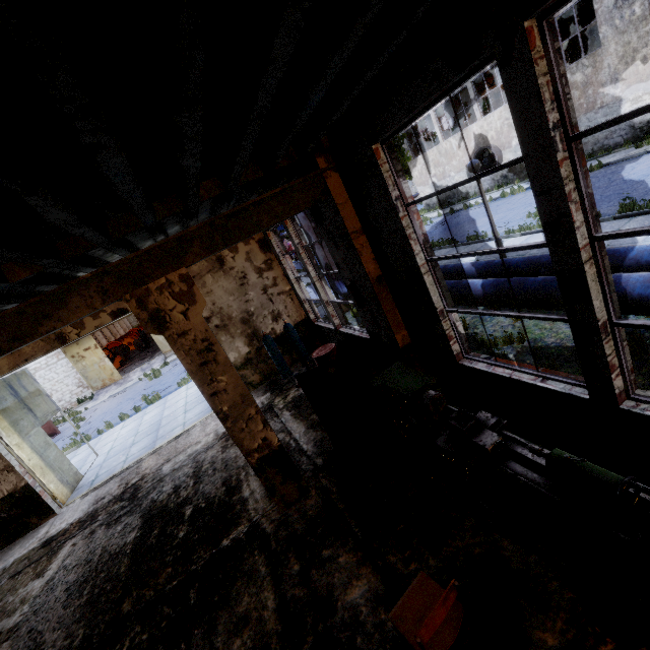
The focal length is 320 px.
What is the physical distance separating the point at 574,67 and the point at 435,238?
12015 mm

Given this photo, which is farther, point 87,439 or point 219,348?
point 87,439

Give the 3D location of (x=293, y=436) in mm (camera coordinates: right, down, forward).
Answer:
(-689, 2394, 6996)

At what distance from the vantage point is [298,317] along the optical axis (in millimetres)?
10836

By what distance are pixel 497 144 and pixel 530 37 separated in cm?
2772

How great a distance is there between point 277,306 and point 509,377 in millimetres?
7664

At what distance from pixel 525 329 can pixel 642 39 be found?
2030 cm

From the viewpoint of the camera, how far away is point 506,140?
23.8 metres

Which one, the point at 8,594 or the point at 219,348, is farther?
the point at 8,594

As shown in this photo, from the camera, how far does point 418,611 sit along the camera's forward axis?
8.68 ft

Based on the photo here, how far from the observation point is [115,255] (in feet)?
17.3

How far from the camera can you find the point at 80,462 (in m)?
12.3

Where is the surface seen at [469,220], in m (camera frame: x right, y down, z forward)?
(8.93, -6.42, 20.05)

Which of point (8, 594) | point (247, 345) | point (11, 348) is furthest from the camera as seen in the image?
point (247, 345)

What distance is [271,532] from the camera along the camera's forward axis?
486cm

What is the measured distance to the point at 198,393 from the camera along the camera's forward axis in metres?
13.4

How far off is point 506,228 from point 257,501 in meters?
15.0

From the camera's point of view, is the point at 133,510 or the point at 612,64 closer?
the point at 133,510

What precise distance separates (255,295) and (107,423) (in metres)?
11.8

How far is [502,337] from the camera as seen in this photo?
6.55 m

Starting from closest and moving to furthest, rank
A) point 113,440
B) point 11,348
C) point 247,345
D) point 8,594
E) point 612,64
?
1. point 11,348
2. point 8,594
3. point 247,345
4. point 113,440
5. point 612,64

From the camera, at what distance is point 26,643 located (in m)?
5.11

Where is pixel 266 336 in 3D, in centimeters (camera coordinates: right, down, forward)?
(-177, 35, 984)
